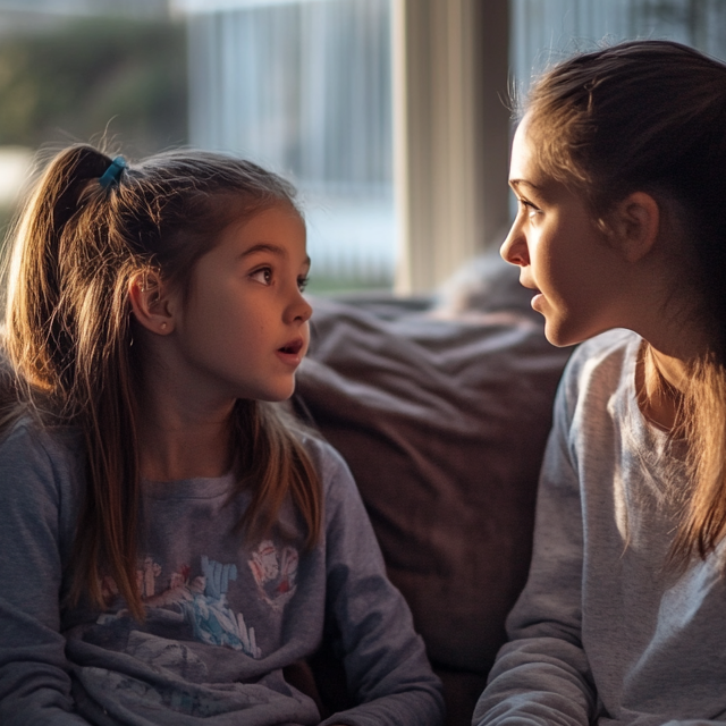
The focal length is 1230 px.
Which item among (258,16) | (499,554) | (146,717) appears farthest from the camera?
(258,16)

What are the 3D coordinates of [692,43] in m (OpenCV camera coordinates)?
(0.71, -0.69, 2.66)

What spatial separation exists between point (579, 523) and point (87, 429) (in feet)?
1.74

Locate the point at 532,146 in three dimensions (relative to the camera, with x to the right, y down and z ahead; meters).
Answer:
(0.17, -0.21, 1.22)

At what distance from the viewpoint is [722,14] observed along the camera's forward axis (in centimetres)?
264

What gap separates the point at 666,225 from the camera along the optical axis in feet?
3.91

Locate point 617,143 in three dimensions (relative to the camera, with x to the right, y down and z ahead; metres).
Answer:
(0.24, -0.21, 1.17)

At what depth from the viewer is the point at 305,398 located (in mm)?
1472

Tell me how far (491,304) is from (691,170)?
62cm

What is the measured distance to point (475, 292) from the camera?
1801 mm

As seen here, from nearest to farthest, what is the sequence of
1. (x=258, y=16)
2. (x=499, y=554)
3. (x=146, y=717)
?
(x=146, y=717) → (x=499, y=554) → (x=258, y=16)

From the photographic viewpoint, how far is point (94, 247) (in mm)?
1310

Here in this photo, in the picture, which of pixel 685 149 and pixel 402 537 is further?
pixel 402 537

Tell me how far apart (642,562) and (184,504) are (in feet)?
1.54

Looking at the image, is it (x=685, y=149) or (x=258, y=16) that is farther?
(x=258, y=16)

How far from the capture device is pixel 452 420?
58.2 inches

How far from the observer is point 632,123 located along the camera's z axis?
1.17 metres

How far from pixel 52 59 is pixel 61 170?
2.42ft

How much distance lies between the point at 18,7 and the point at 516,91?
0.92 m

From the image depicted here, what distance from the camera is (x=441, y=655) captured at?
1.37 metres

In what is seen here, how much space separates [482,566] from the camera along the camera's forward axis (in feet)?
4.56

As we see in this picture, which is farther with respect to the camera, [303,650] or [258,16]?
[258,16]

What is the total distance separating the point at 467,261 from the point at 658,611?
4.13ft
